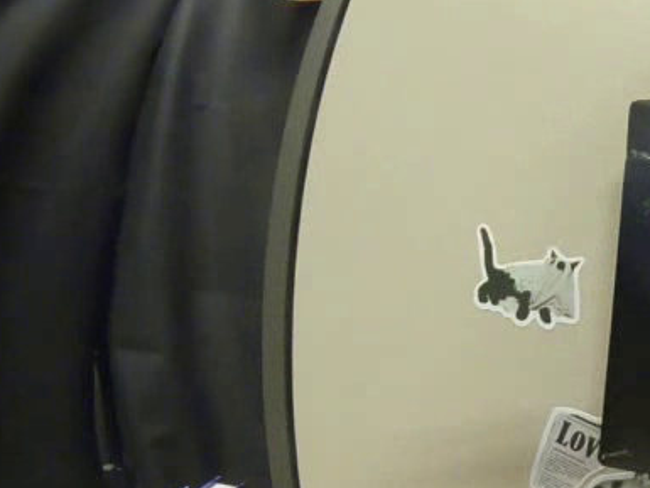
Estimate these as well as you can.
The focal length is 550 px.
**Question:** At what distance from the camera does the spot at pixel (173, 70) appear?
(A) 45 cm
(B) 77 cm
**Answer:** B

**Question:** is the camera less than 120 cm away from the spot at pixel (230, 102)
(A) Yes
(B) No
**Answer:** A

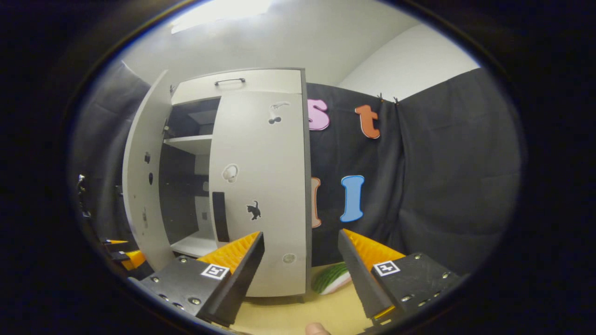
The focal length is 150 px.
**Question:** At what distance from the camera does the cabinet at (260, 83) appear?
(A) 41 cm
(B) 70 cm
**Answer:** A

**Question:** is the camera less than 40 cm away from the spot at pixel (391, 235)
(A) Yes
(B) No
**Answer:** B

